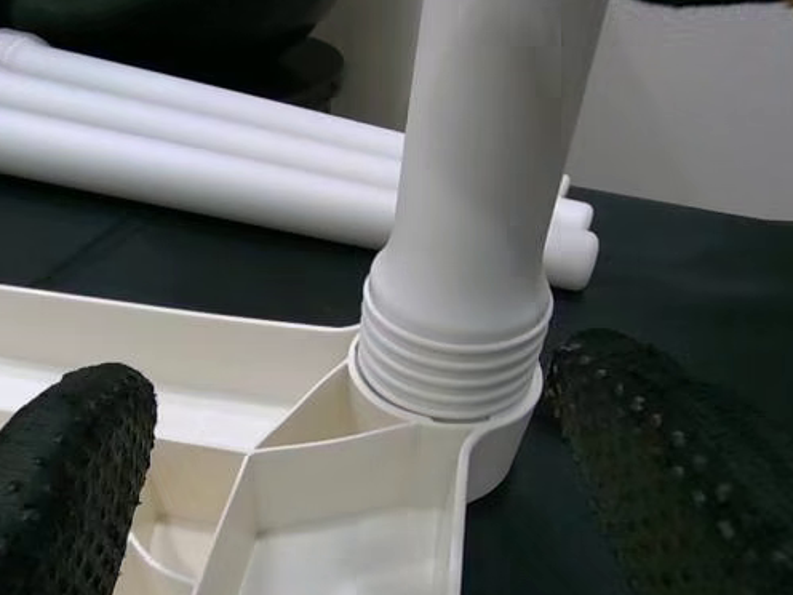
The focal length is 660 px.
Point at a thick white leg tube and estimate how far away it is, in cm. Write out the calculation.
Location: (456, 307)
Endpoints: (404, 174), (553, 203)
Size in pixels = √((553 - 404)² + (203 - 174)²) = 152 px
Real size ≈ 3.4 cm
Depth = focal length · real size / size in pixels = 660 · 3.4 / 152 = 14.8 cm
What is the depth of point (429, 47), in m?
0.14
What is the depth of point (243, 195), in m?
0.30
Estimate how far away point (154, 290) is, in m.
0.28
